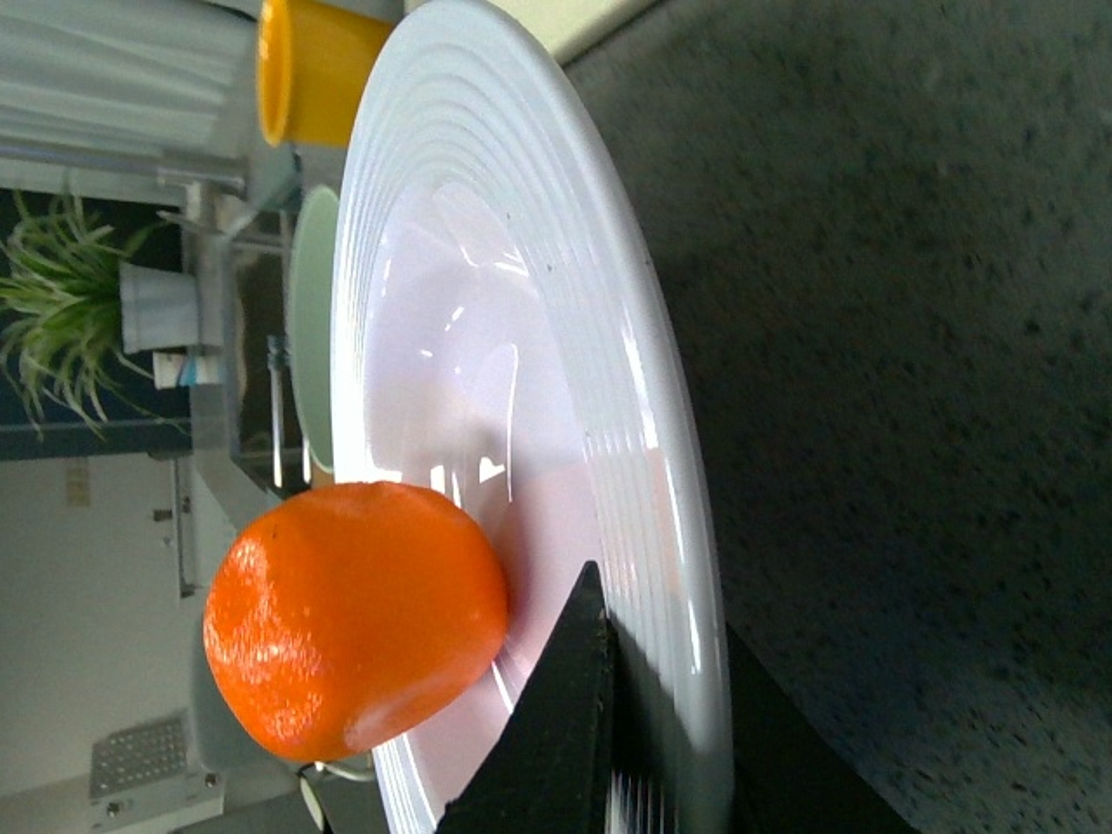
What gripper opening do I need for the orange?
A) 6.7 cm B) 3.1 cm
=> A) 6.7 cm
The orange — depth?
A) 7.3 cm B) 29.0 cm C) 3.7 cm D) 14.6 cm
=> D) 14.6 cm
